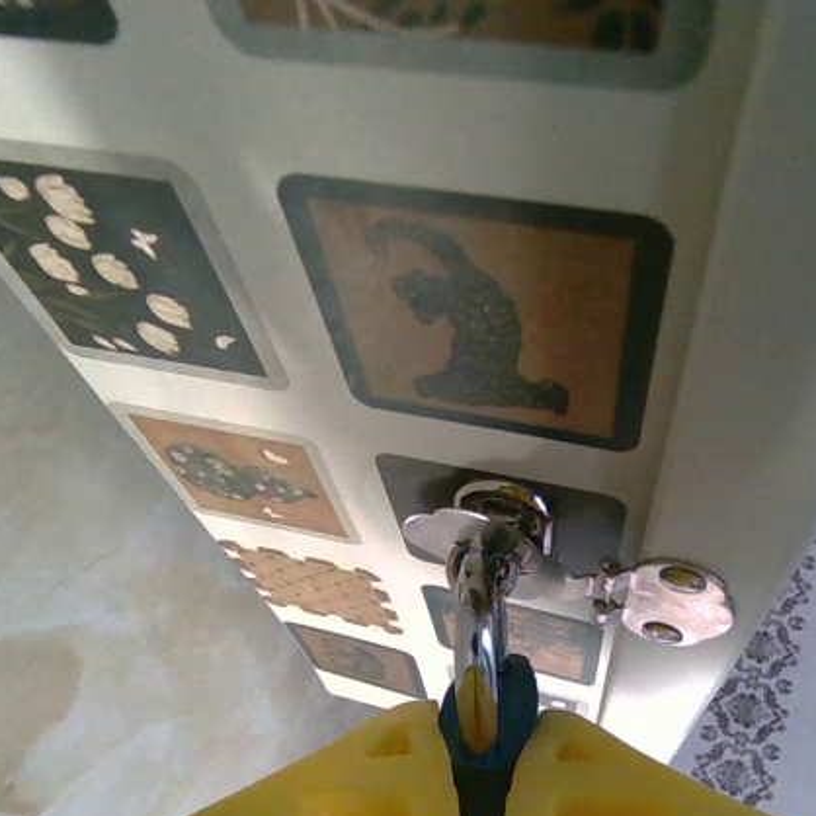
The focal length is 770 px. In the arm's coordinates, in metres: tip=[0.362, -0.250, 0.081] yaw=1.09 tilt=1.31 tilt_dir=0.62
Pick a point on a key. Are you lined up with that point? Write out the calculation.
Key: pixel (481, 641)
Going straight down, the gripper lands at: (38, 616)
Error right in the picture ≈ 0.005 m
Error up in the picture ≈ 0.020 m, ignoring height (the point only appears below the landing spot because of the viewpoint)
Picture right, in the arm's axes = (cos(yaw), sin(yaw)) = (cos(1.09), sin(1.09)) = (0.462, 0.887)
Picture up, in the arm's axes = (-sin(yaw), cos(yaw)) = (-0.887, 0.462)
Move = error right × picture right + error up × picture up = 0.005 × (0.462, 0.887) + 0.020 × (-0.887, 0.462) = (-0.015, 0.014) m
Goal = tip + move = (0.362, -0.250) + (-0.015, 0.014) = (0.347, -0.236) m
Length of the move = √((-0.015)² + 0.014²) = 0.021 m
Lined up (within 0.02 m)? 0.021 ≥ 0.02, so no
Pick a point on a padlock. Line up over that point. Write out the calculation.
Padlock: pixel (479, 571)
Going straight down, the gripper lands at: (38, 616)
Error right in the picture ≈ 0.012 m
Error up in the picture ≈ 0.022 m
Picture right, in the arm's axes = (cos(yaw), sin(yaw)) = (cos(1.09), sin(1.09)) = (0.462, 0.887)
Picture up, in the arm's axes = (-sin(yaw), cos(yaw)) = (-0.887, 0.462)
Move = error right × picture right + error up × picture up = 0.012 × (0.462, 0.887) + 0.022 × (-0.887, 0.462) = (-0.014, 0.021) m
Goal = tip + move = (0.362, -0.250) + (-0.014, 0.021) = (0.348, -0.229) m
Length of the move = √((-0.014)² + 0.021²) = 0.025 m
Lined up to begin with (within 0.02 m)? 0.025 ≥ 0.02, so no
